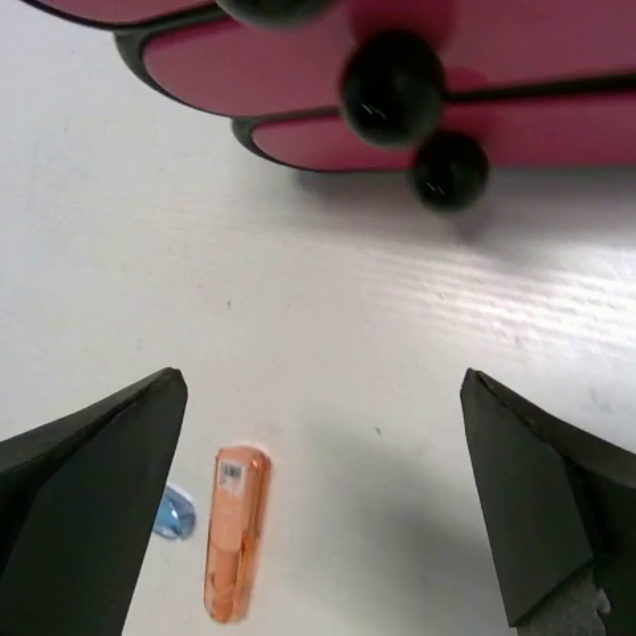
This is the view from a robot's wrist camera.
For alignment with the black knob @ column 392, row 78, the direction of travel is right.
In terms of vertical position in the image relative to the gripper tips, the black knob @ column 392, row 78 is further up.
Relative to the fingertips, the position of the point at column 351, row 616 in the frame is lower.
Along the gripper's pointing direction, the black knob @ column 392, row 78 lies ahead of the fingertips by 59 mm.
